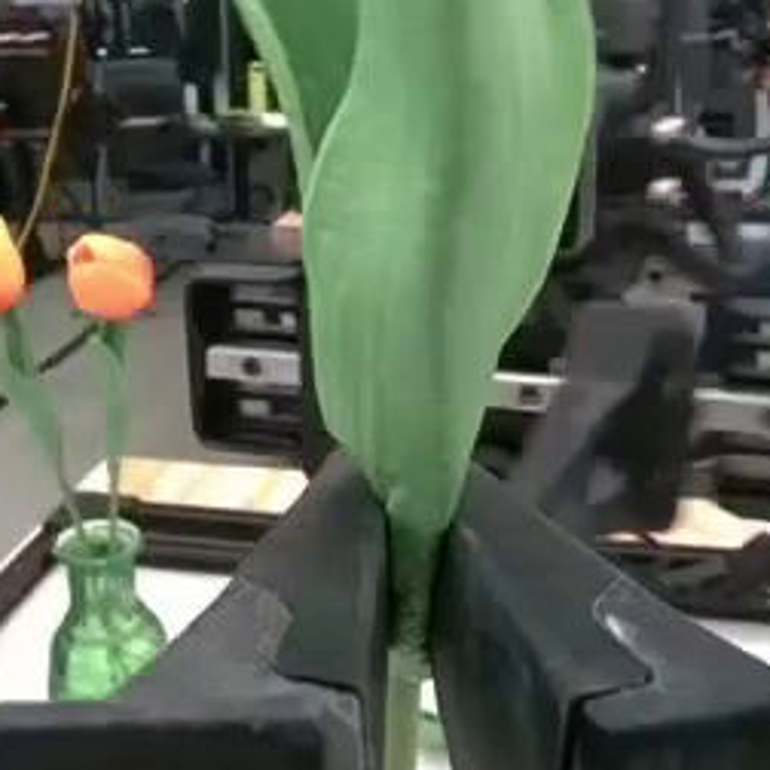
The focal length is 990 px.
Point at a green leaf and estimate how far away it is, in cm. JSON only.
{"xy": [447, 154], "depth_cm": 8.3}
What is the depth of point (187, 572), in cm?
76.3
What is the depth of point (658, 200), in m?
0.271
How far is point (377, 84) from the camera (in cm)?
8.5
